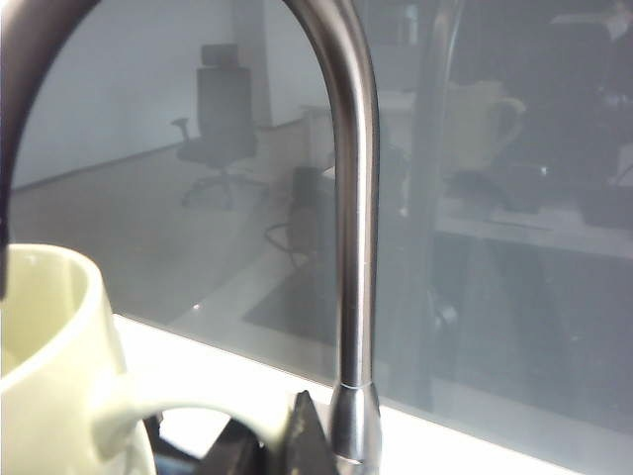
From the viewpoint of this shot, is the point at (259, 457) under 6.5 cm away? no
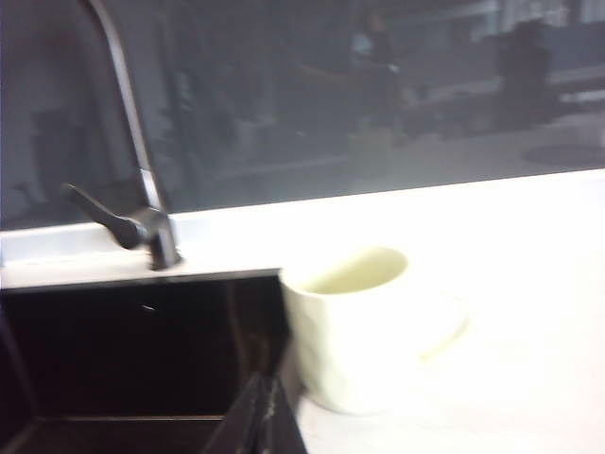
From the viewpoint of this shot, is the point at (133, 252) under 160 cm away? yes
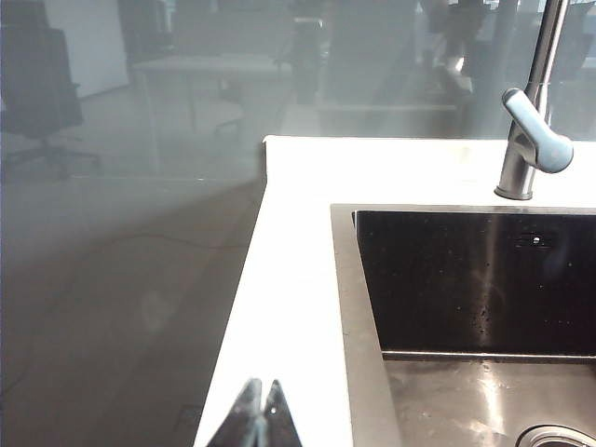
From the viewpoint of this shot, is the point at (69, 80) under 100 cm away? yes
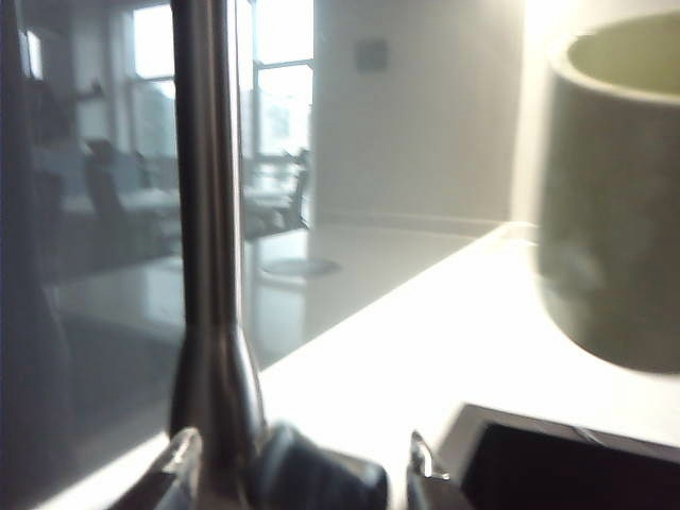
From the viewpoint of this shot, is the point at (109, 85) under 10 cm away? no
